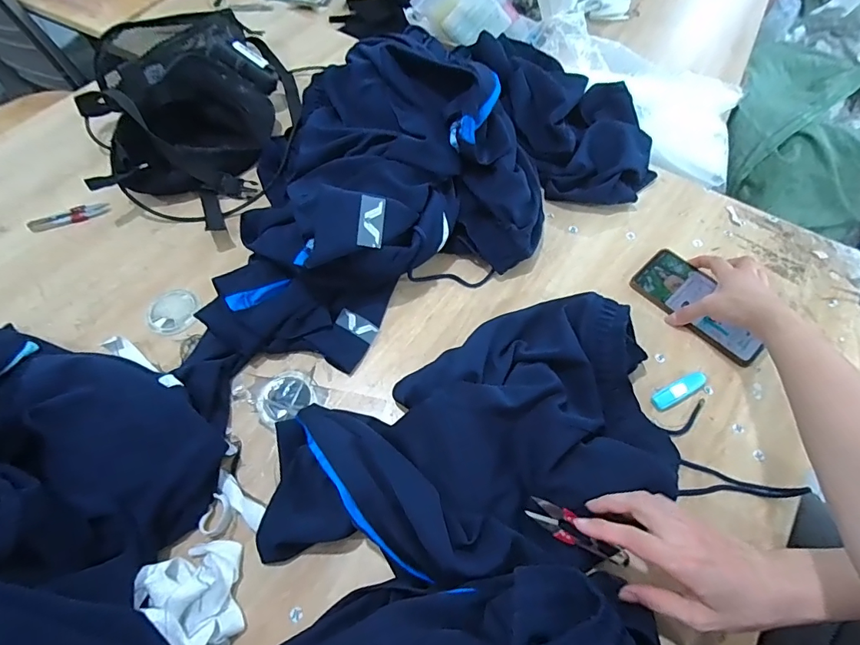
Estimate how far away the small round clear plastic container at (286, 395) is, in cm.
50.4
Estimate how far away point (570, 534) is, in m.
0.413
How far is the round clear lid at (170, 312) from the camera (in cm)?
55.6
